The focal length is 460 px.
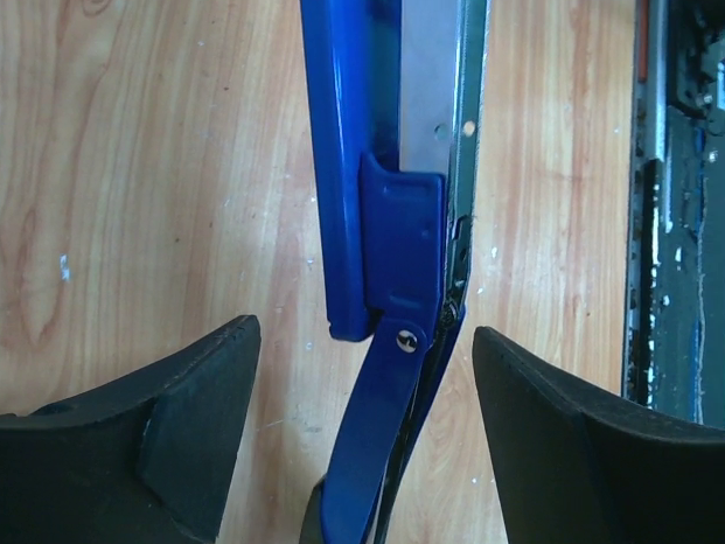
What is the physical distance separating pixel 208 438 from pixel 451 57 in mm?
97

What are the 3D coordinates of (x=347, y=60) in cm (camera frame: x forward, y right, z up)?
(9.8, -0.3, 4.5)

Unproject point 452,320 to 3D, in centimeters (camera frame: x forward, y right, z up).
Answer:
(11.9, 2.3, -1.3)

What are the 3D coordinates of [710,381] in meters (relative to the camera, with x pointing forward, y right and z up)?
(0.390, 0.303, -0.095)

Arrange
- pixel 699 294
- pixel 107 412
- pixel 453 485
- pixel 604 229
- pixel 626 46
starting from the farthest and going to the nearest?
1. pixel 699 294
2. pixel 626 46
3. pixel 604 229
4. pixel 453 485
5. pixel 107 412

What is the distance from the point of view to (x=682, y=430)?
68mm

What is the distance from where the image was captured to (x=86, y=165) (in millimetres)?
174

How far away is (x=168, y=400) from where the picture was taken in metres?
0.084

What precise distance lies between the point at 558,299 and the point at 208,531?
10.33 inches

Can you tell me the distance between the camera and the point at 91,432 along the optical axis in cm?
6.1

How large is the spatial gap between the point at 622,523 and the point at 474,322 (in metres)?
0.206

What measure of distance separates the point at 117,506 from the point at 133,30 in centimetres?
18.5

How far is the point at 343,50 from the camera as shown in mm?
97

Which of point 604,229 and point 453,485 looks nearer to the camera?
point 453,485

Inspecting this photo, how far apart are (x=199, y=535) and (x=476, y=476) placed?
200 millimetres

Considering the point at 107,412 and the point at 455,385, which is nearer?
the point at 107,412

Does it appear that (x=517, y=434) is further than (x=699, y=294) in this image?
No

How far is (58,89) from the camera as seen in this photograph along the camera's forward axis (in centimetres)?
17.0

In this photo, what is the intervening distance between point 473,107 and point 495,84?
0.697ft

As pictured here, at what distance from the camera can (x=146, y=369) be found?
99 millimetres

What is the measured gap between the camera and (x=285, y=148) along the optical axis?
0.701 ft

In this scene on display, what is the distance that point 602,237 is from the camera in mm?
331

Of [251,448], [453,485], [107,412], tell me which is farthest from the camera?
[453,485]
